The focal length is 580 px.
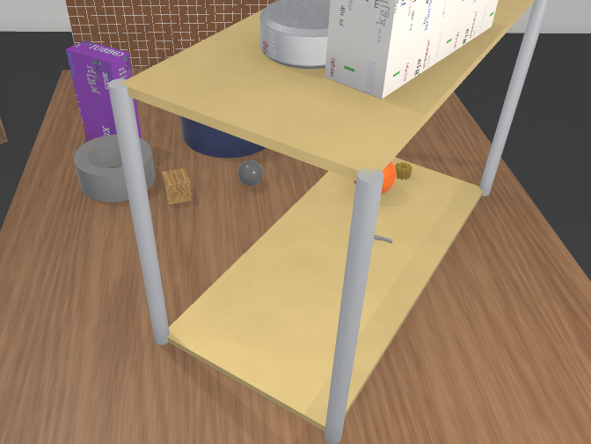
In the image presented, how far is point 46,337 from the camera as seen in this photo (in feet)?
2.222

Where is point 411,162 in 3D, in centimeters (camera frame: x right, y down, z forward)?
(19.5, -10.0, 98.7)

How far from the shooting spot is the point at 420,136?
105.4 cm

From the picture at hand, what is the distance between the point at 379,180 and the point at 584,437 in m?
0.413

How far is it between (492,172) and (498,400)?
1.246ft

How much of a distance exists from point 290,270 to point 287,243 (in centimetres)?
5.3

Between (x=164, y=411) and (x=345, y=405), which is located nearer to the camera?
(x=345, y=405)

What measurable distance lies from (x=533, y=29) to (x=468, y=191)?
26.0 centimetres

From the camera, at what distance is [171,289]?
743mm

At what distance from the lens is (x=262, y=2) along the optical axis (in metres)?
1.364

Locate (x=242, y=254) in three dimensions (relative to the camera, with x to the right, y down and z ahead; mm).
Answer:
(-73, 44, 798)

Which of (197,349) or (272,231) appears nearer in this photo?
(197,349)

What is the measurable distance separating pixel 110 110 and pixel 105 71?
0.067 meters

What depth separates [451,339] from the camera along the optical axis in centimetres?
69.8

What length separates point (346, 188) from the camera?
90.9 centimetres

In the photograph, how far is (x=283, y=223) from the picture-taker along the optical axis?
838mm

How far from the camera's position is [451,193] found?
2.980ft

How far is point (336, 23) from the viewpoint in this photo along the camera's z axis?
462 mm

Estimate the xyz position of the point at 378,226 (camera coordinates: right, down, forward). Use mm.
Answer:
(119, 7, 840)

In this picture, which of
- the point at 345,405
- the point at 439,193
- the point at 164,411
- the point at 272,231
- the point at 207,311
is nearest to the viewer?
the point at 345,405

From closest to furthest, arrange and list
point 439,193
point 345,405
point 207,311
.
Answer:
point 345,405, point 207,311, point 439,193

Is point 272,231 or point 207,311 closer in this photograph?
point 207,311

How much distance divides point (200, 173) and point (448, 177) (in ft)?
1.315
